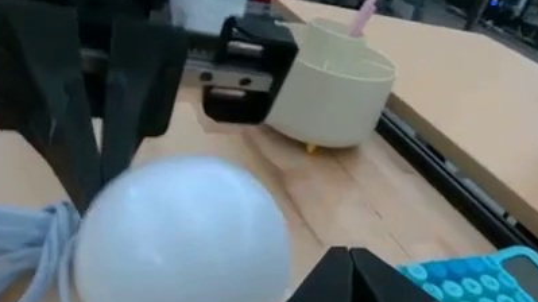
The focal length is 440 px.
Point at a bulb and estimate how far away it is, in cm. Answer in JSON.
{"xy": [184, 266], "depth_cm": 9.8}
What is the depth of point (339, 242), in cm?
36.4
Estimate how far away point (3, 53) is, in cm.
15.1
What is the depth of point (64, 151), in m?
0.142
